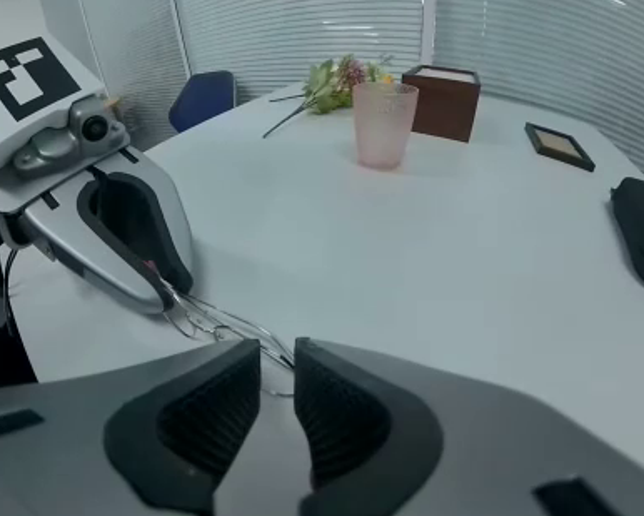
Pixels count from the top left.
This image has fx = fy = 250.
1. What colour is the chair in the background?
Dark blue
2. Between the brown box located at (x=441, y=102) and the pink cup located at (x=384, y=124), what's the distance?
172 mm
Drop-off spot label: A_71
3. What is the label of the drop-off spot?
A_71
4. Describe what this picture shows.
Two robot grippers are at a white table, one holding a thin wire-like item, with flowers, a cup, a box and a small frame further back.
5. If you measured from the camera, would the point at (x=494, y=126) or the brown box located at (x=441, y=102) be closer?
the brown box located at (x=441, y=102)
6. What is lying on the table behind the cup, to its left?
A bunch of flowers with green leaves is lying there.
